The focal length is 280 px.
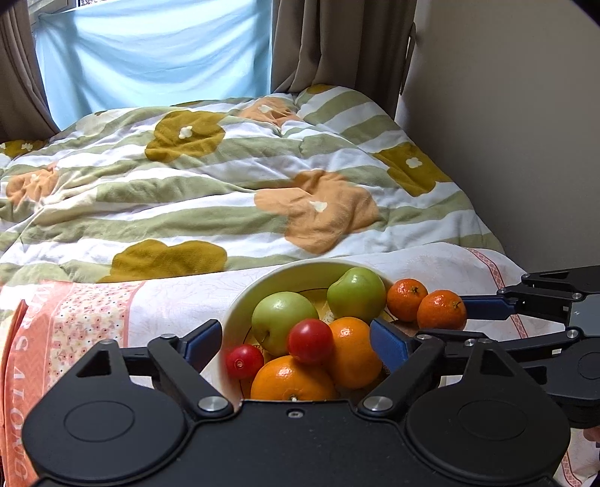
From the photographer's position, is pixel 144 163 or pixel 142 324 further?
pixel 144 163

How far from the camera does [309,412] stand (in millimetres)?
61

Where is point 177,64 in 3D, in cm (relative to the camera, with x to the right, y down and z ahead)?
(-54.3, -90.4, 97.2)

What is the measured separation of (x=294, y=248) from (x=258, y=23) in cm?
111.4

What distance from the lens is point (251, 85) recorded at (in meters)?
1.147

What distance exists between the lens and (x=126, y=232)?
0.562 m

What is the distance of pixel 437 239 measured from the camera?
1.872 ft

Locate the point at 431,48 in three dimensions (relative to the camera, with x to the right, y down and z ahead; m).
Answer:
(0.567, -0.885, 0.810)

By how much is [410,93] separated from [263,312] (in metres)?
1.282

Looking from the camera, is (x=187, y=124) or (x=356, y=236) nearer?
(x=356, y=236)

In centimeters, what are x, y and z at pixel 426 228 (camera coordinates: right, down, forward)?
(30.6, -7.4, 59.8)

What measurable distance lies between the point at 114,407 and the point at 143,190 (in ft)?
2.252

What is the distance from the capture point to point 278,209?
0.591 m

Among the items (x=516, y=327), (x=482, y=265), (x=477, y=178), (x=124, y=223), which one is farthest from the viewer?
(x=477, y=178)

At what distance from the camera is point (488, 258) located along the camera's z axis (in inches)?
13.33

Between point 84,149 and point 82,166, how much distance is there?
0.139 m

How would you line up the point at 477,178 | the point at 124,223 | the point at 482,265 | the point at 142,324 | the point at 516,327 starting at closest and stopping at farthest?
the point at 142,324
the point at 516,327
the point at 482,265
the point at 124,223
the point at 477,178

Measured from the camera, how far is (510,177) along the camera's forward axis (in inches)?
26.37

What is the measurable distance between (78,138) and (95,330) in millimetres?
1009

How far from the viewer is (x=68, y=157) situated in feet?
2.216

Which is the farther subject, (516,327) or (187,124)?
(187,124)

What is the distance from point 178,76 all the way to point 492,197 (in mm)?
1405

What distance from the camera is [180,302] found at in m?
0.271
